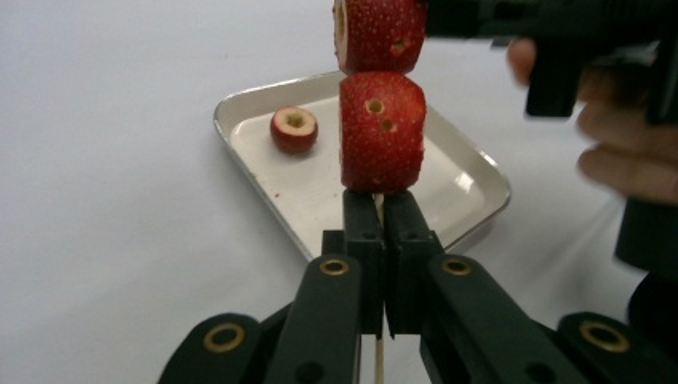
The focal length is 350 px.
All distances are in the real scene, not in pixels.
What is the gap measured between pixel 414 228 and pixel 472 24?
0.091m

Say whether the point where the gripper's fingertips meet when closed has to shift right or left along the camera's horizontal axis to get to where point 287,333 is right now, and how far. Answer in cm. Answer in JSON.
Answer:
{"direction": "left", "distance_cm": 1.8}

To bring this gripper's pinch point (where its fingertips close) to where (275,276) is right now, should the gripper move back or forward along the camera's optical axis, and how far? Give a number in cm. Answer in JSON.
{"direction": "forward", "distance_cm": 5.3}

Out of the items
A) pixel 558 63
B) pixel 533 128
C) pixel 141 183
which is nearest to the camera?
pixel 558 63

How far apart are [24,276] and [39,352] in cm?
3.4

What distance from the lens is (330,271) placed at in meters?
0.071

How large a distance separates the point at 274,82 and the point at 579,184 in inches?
10.00

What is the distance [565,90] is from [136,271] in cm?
19.6

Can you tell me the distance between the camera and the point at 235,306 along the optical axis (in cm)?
15.3

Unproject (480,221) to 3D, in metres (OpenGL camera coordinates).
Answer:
(0.080, -0.017, -0.196)

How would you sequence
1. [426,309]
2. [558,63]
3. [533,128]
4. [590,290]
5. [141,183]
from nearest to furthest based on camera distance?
[426,309], [558,63], [141,183], [590,290], [533,128]

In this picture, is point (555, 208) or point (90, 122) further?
point (555, 208)

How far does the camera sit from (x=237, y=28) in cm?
30.1

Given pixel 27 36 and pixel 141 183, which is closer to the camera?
pixel 141 183

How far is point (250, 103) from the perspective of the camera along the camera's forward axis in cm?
22.3

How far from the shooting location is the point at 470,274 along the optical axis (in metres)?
0.067

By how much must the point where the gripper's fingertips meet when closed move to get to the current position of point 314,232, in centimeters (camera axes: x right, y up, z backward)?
(-2.3, -1.4, -7.0)

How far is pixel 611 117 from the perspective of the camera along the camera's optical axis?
0.144m

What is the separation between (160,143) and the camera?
20.1 centimetres

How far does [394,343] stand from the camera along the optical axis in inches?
6.29

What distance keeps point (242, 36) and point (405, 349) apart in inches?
10.71

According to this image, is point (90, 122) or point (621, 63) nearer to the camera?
point (621, 63)

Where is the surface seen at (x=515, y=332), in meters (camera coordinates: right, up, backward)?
(0.026, -0.021, -0.051)

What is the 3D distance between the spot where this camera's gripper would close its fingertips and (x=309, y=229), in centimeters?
7.6

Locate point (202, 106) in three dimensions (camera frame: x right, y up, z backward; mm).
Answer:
(-91, 57, -229)

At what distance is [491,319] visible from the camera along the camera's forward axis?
2.14 inches

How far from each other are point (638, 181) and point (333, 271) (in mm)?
145
